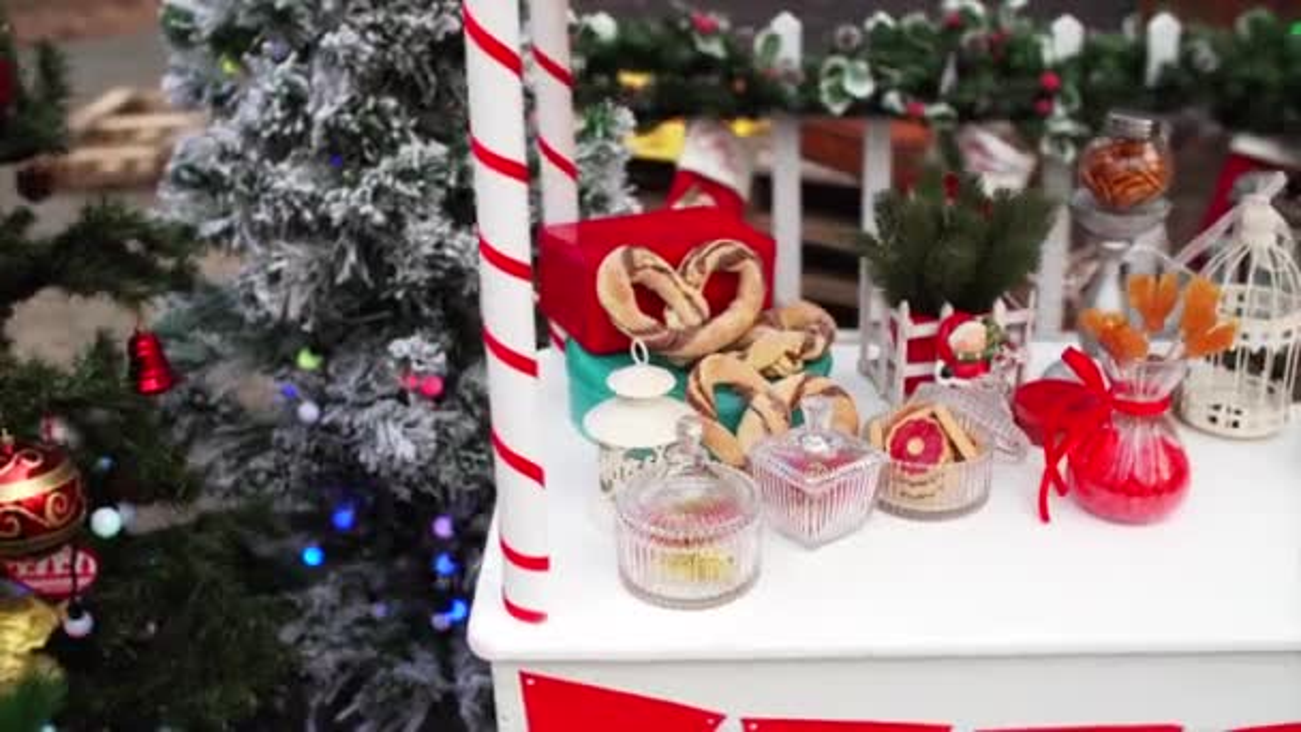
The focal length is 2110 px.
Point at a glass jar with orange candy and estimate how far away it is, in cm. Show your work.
Location: (1141, 401)
Opposite edges: (1111, 519), (1175, 277)
Apparent size = √((1175 - 1111)² + (519 - 277)²) = 250 px
Physical size ≈ 19.0 cm
Depth = focal length · physical size / apparent size = 2110 · 19.0 / 250 = 160.4 cm
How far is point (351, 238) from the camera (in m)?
2.098
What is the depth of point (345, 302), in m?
2.166
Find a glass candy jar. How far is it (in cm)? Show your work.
Location: (687, 529)
Opposite edges: (685, 606), (692, 418)
Apparent size = √((692 - 685)² + (606 - 418)²) = 188 px
Physical size ≈ 13.7 cm
Depth = focal length · physical size / apparent size = 2110 · 13.7 / 188 = 153.8 cm
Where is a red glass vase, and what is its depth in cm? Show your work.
Location: (1135, 450)
Opposite edges: (1118, 521), (1156, 360)
Apparent size = √((1156 - 1118)² + (521 - 360)²) = 165 px
Physical size ≈ 12.5 cm
Depth = focal length · physical size / apparent size = 2110 · 12.5 / 165 = 159.8 cm
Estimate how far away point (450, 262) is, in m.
2.090
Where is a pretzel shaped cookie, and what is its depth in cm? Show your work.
Location: (758, 405)
Opposite edges: (687, 403), (856, 409)
Apparent size = √((856 - 687)² + (409 - 403)²) = 169 px
Physical size ≈ 13.3 cm
Depth = focal length · physical size / apparent size = 2110 · 13.3 / 169 = 166.1 cm
